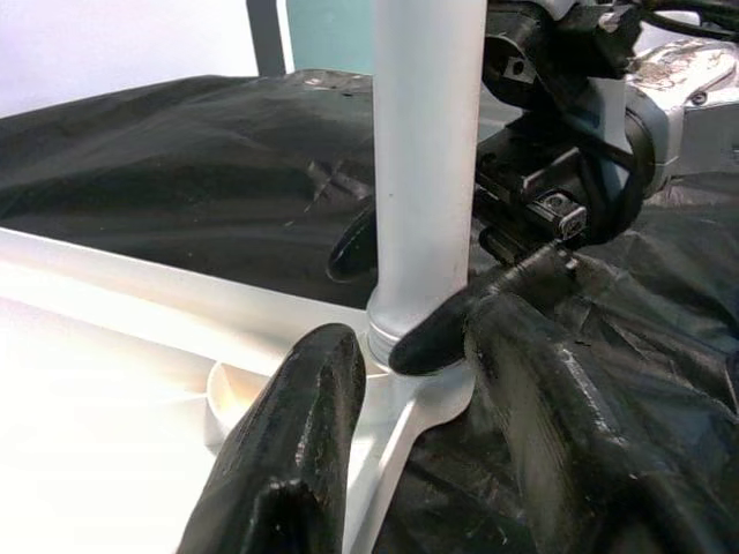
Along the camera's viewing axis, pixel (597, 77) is 15.7 centimetres out.
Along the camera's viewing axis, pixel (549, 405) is 6.5 centimetres out.
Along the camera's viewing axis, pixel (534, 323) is 8.1 centimetres out.
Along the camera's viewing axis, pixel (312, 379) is 7.2 centimetres out.
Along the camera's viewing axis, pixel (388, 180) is 15.8 centimetres out.
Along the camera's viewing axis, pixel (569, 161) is 17.9 centimetres out.
